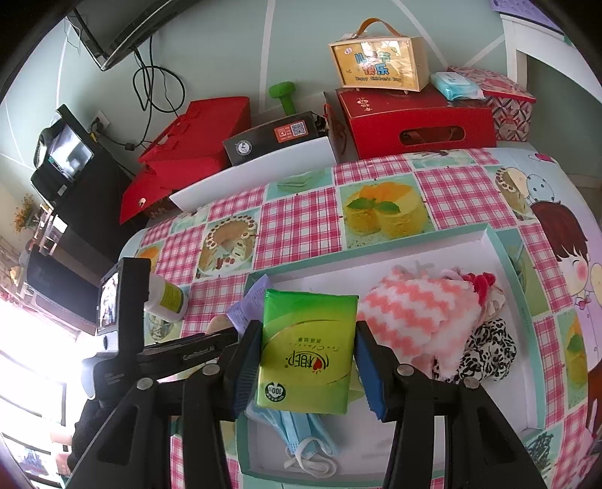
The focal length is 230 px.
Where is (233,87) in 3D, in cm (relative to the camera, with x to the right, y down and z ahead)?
(-20.9, -51.7, 50.2)

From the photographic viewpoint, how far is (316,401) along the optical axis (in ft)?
0.325

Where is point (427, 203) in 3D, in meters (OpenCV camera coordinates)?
(0.161, -0.081, 0.265)

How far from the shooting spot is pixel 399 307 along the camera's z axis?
147mm

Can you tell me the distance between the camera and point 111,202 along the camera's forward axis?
0.572m

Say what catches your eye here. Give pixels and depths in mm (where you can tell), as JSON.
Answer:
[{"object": "green tissue pack", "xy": [308, 348], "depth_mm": 105}, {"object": "pink-and-white towel", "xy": [409, 316], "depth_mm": 138}, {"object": "tray", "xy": [508, 263]}]

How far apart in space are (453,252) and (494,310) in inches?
3.27

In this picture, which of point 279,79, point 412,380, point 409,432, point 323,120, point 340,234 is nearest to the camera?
point 409,432

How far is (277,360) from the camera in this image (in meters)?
0.104

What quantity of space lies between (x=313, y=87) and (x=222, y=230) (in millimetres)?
486

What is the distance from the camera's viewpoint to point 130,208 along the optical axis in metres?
0.560

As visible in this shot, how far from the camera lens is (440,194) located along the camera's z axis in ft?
0.867

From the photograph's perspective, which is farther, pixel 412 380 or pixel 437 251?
pixel 437 251

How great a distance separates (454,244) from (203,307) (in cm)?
33.8

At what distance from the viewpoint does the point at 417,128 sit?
0.352 meters

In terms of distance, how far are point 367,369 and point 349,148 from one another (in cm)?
53.7

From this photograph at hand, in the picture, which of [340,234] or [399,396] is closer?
[399,396]

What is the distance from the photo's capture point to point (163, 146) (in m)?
0.424
